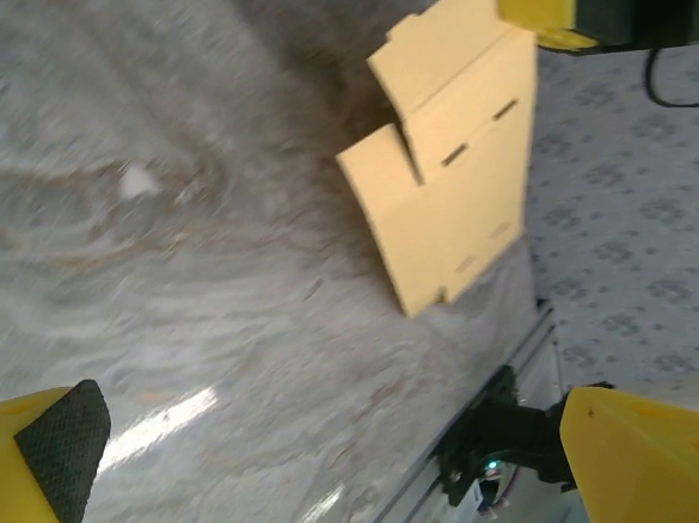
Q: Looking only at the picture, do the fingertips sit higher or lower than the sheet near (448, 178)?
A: Lower.
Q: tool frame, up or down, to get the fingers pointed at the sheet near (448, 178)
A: Down.
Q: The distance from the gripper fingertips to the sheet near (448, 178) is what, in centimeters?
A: Approximately 23.4 cm.
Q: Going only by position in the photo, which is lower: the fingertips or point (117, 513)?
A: Point (117, 513).
